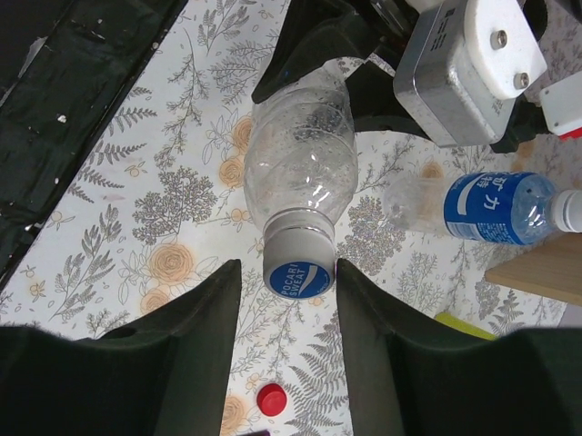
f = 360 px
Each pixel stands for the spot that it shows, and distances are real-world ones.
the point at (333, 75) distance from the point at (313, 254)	14.0 centimetres.
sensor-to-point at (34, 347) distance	3.8 centimetres.
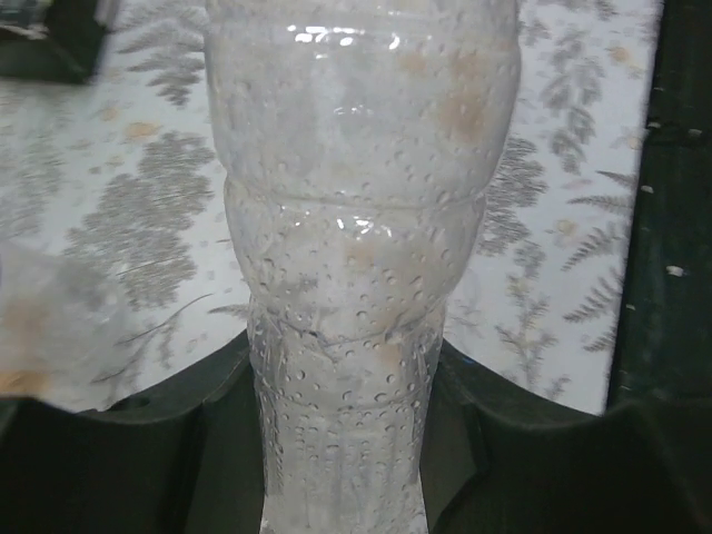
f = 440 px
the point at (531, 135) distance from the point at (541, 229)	6.3 centimetres.
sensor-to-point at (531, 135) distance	27.7 centimetres.
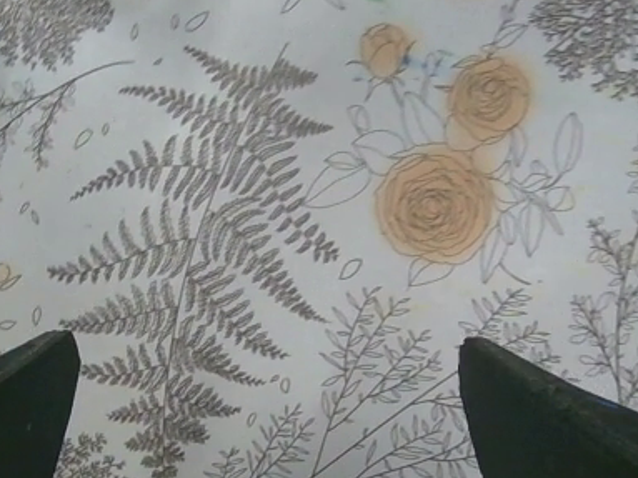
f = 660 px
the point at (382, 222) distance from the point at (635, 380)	9.8 centimetres.
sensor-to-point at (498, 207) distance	22.6 centimetres.
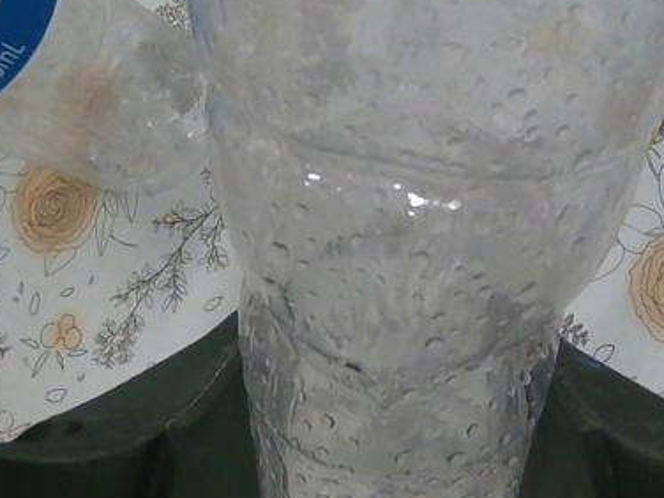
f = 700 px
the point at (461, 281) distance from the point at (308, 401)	2.7 centimetres.
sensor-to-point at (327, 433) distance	9.3 centimetres.
